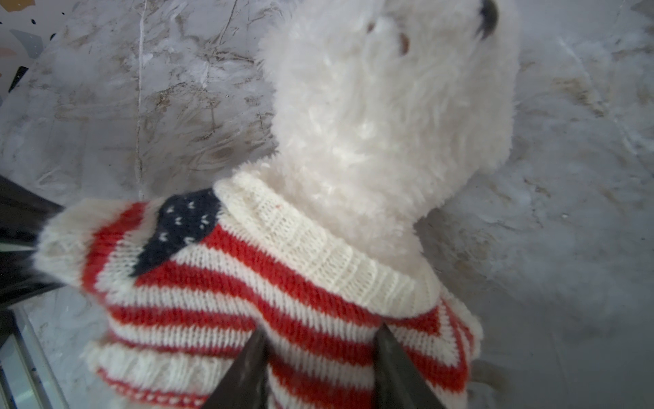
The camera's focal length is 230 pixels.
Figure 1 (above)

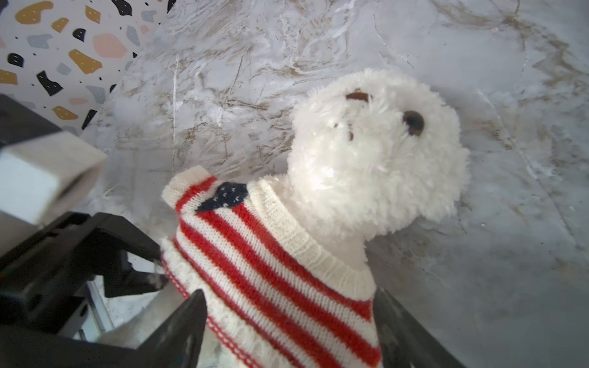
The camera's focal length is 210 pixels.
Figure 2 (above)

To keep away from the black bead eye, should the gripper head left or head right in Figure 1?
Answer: left
